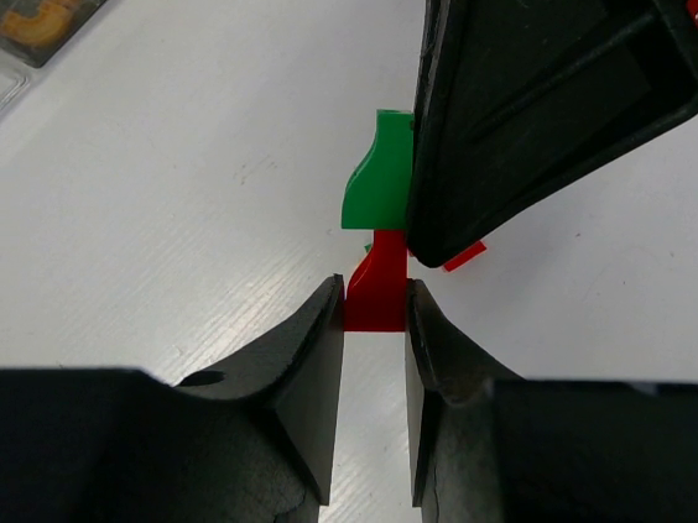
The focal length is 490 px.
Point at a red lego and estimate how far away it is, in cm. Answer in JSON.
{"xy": [378, 301], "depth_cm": 12.0}
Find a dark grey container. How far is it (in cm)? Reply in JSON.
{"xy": [47, 1], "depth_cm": 28.7}
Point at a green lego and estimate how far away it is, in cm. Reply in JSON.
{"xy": [379, 171], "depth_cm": 13.7}
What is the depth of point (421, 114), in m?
0.133
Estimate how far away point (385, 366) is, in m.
0.081
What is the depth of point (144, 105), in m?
0.321
